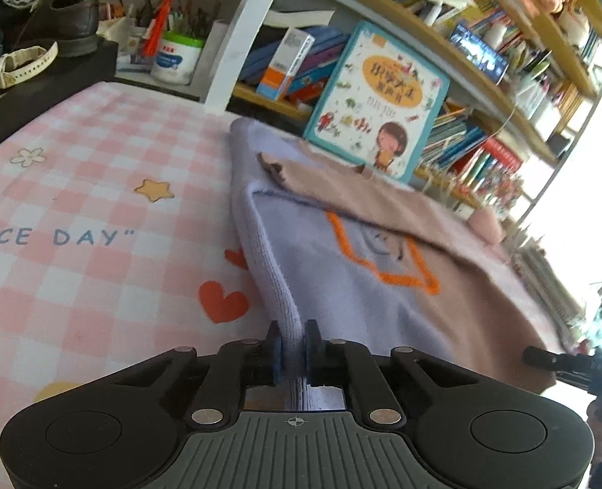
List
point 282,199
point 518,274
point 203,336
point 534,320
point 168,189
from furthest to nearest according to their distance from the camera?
point 518,274 → point 534,320 → point 282,199 → point 168,189 → point 203,336

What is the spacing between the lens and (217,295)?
19.3 centimetres

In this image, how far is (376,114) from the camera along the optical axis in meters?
0.549

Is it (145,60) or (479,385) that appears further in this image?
(145,60)

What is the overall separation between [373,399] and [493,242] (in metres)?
0.753

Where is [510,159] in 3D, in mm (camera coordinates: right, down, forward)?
(646, -268, 748)

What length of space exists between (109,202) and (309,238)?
0.174 metres

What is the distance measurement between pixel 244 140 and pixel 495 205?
0.813 m

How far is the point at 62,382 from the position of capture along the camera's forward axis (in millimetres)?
101

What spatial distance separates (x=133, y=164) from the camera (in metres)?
0.256

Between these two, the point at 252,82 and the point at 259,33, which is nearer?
the point at 259,33

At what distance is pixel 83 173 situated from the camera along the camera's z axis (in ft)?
0.699

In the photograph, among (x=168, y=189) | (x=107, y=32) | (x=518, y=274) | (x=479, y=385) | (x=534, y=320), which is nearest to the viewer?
(x=479, y=385)

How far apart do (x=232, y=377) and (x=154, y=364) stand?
0.085 ft

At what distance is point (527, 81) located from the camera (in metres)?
0.494

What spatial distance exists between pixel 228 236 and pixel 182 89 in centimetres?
44.2

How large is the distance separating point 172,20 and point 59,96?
349mm

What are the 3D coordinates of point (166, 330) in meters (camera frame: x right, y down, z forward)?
(-0.076, 0.048, 0.156)

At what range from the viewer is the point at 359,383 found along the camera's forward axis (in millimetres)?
72

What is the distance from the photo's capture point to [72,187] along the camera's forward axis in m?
0.195

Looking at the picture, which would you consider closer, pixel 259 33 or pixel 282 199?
pixel 282 199

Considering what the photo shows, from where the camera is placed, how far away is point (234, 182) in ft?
0.958

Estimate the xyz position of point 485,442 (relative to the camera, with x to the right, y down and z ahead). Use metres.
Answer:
(0.039, 0.041, 0.045)
